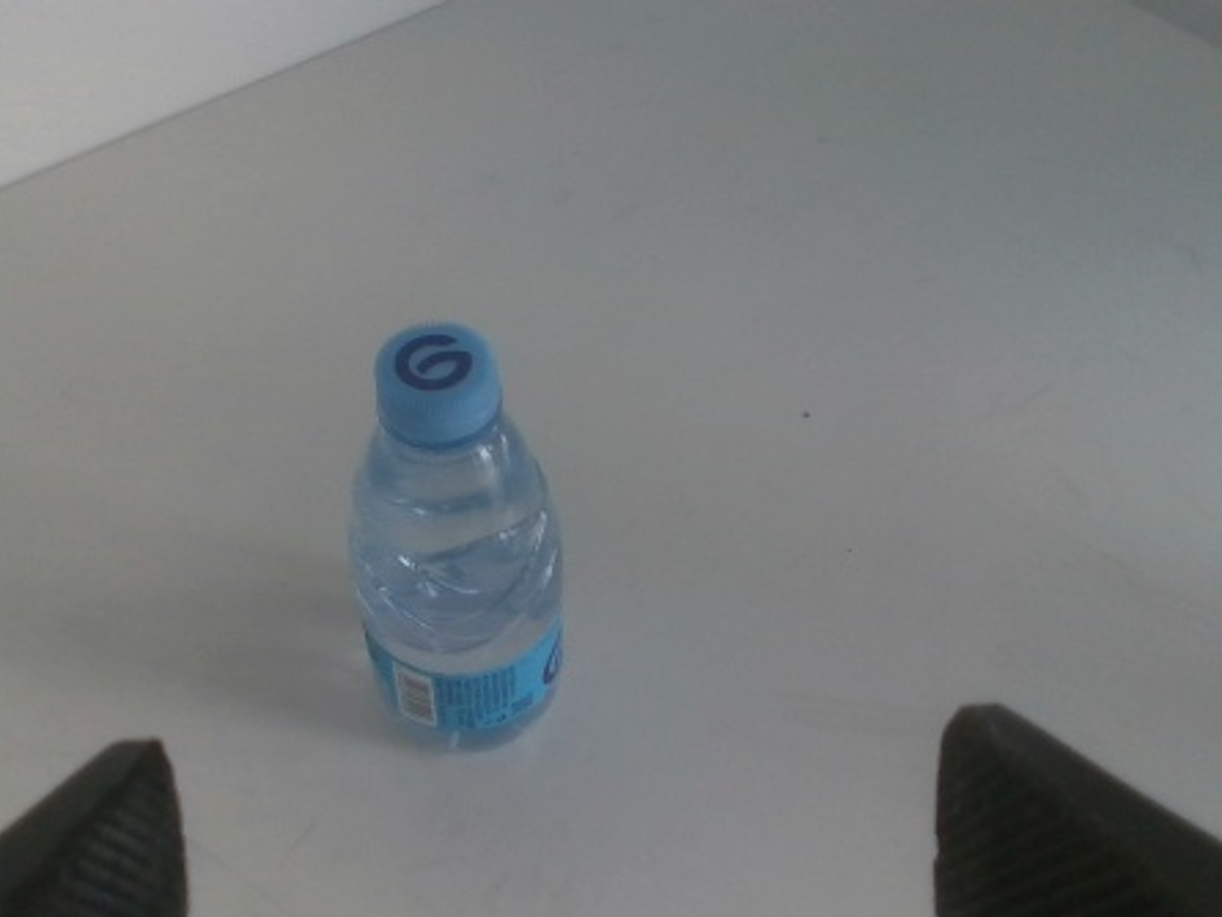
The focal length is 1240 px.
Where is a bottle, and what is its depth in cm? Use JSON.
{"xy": [457, 547], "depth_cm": 33.7}
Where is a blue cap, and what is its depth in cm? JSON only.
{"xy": [437, 385], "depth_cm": 30.4}
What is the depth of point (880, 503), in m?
0.489
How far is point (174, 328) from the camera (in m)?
0.551
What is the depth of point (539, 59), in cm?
67.9
